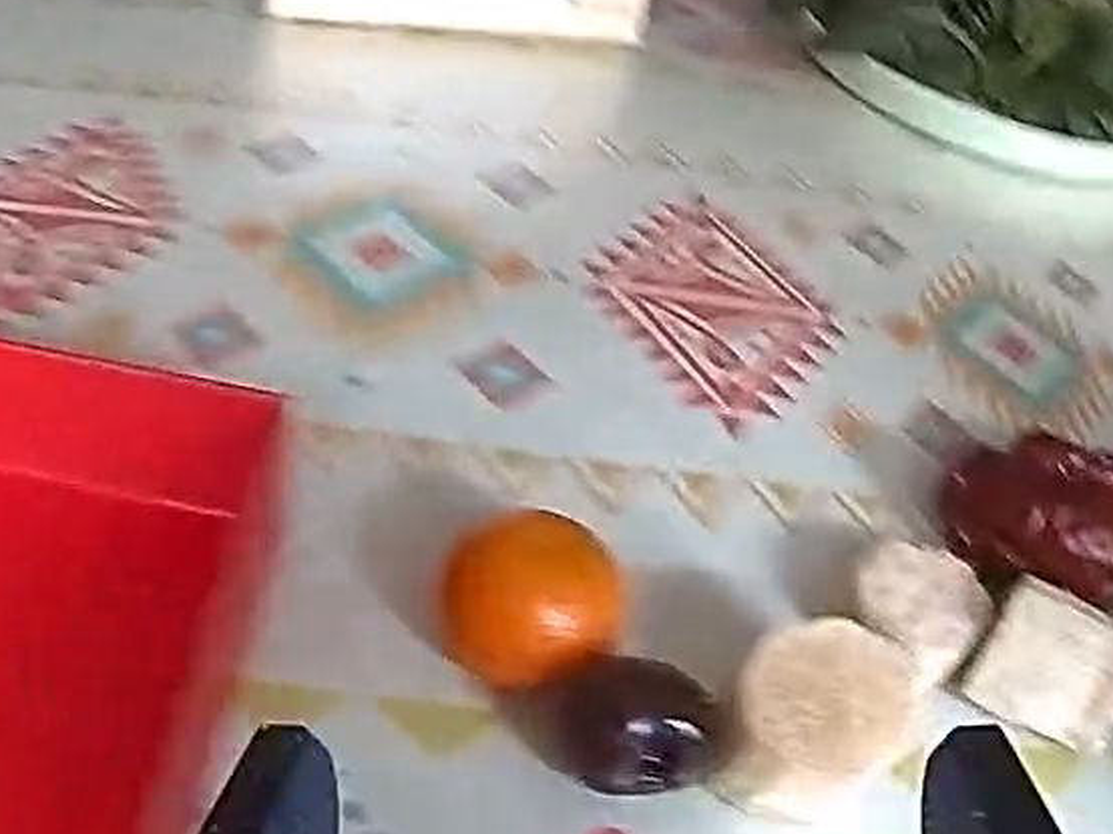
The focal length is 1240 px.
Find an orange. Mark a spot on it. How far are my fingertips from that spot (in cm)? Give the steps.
Where the fingertips would meet: pixel (629, 748), depth ≈ 13.1 cm
Orange: pixel (529, 581), depth ≈ 21.7 cm
Ahead = object depth - fingertip depth = 21.7 - 13.1 = 8.6 cm
Right of the fingertips ≈ -1.8 cm
Down from the fingertips ≈ -0.7 cm
Straight-line distance = sqrt(ahead^2 + right^2 + down^2) = sqrt(8.6^2 + (-1.8)^2 + (-0.7)^2) = 8.8 cm
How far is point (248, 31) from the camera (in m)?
0.409
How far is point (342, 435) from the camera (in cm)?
27.2
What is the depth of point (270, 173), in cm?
34.5
